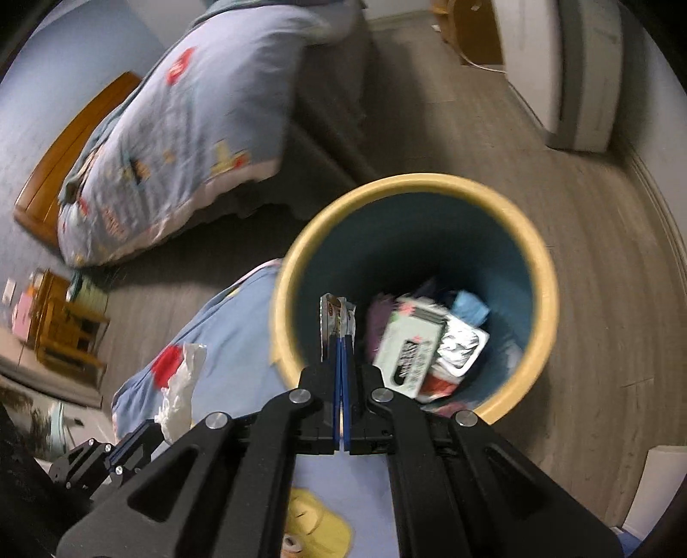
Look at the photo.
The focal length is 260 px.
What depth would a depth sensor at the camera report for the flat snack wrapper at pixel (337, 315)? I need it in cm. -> Roughly 14.1 cm
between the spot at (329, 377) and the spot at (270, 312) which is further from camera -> The spot at (270, 312)
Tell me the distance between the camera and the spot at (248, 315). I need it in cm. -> Roughly 30.1 cm
